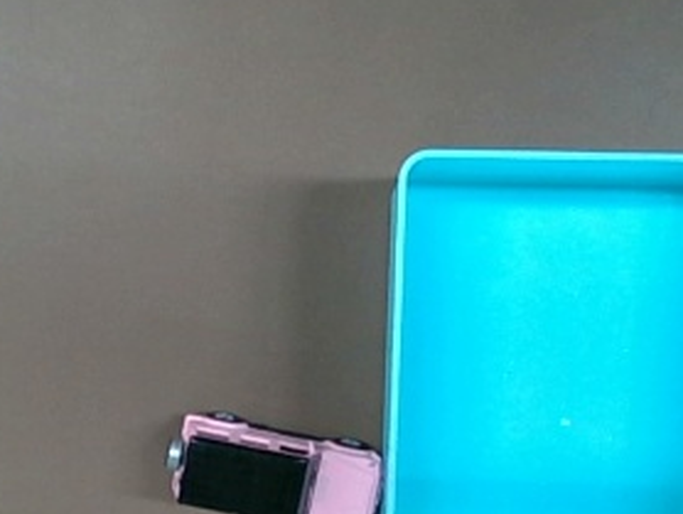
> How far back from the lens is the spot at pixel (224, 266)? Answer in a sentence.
It's 58.6 cm away.
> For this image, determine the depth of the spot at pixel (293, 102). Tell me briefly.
Approximately 58.7 cm.
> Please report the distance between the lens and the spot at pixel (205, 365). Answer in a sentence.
Its depth is about 58.7 cm.
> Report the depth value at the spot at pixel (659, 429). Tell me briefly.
Depth: 60.8 cm.
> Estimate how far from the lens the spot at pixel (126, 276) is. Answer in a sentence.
Its depth is about 58.2 cm.
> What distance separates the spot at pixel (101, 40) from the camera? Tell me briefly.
Somewhere near 57.7 cm.
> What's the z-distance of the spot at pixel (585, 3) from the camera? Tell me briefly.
Maybe 59.9 cm.
